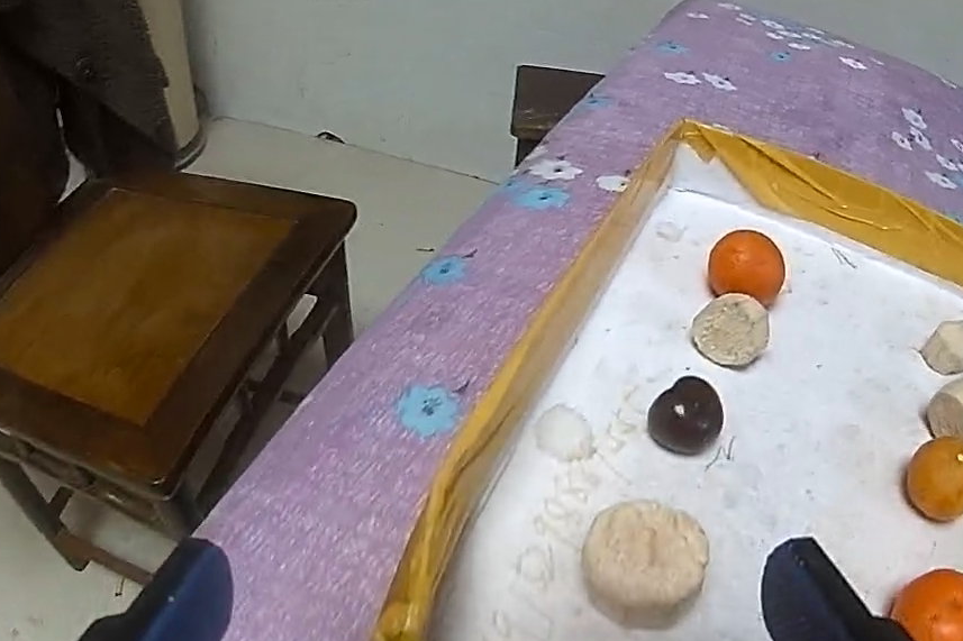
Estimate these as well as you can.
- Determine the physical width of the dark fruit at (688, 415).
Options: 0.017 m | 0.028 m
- 0.028 m
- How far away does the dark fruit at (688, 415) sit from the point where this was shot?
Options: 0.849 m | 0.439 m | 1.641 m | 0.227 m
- 0.227 m
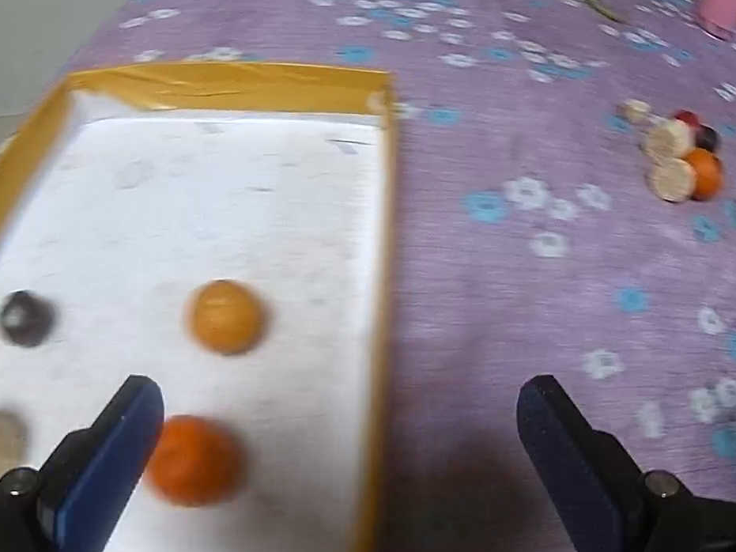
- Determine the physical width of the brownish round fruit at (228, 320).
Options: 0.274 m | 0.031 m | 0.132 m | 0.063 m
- 0.031 m
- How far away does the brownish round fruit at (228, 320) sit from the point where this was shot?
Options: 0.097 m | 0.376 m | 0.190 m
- 0.190 m
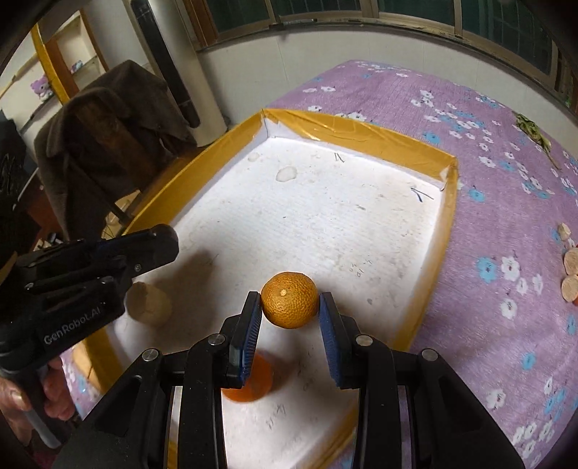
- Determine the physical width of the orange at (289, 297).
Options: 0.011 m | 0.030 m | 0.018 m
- 0.030 m
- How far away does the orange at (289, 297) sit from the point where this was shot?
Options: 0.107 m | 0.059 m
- 0.107 m
